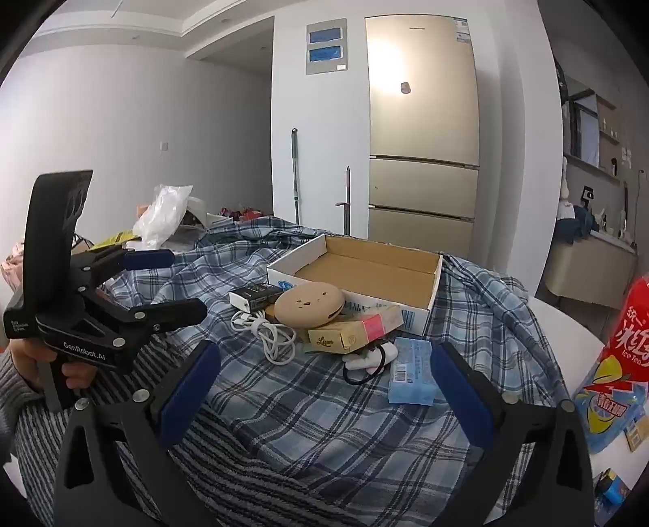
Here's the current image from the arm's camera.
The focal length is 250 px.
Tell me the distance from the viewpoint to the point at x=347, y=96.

roughly 1.45 m

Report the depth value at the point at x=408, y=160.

roughly 1.03 m

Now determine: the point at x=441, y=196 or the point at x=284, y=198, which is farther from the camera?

the point at x=284, y=198

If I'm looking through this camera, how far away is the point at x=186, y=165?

roughly 2.38 m

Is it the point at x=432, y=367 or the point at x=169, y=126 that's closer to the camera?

the point at x=432, y=367

